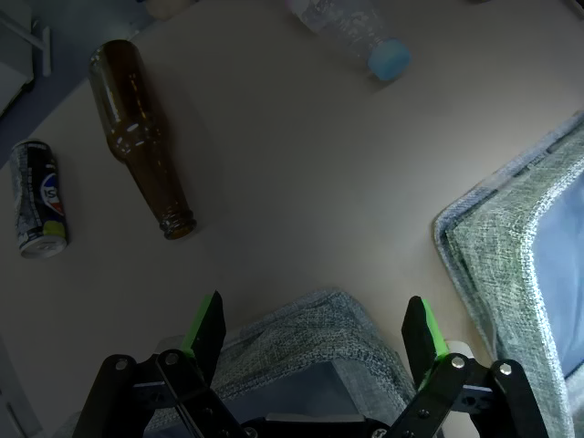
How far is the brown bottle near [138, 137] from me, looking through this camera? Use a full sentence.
The z-distance from the camera to the brown bottle near [138, 137] is 21.0 centimeters.
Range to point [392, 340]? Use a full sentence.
The camera is separated from point [392, 340] by 19.5 centimeters.
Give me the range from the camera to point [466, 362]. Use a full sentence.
The z-distance from the camera to point [466, 362] is 8.6 centimeters.
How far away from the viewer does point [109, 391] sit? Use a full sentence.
The distance between the lens and point [109, 391] is 7.6 centimeters.
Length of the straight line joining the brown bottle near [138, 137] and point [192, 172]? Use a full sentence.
Taking depth into account, the brown bottle near [138, 137] and point [192, 172] are 4.8 centimeters apart.
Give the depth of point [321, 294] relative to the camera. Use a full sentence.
Point [321, 294] appears at a camera distance of 19.8 centimeters.
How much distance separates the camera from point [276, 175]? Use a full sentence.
Along the camera's viewing axis, point [276, 175] is 23.6 centimeters out.
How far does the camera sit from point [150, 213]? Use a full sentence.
Point [150, 213] sits 22.8 centimeters from the camera.
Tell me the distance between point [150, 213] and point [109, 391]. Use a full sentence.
A straight line from point [150, 213] to point [109, 391] would be 16.9 centimeters long.
